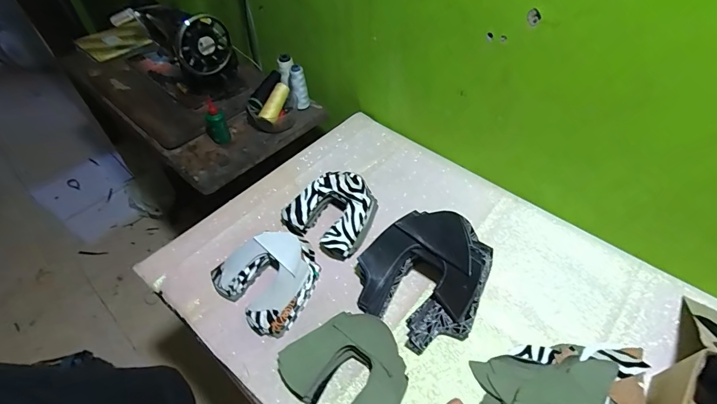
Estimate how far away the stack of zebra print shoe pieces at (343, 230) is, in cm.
72.8
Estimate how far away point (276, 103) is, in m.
0.92
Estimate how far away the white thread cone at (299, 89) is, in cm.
95.7
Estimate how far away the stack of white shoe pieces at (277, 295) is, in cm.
65.8
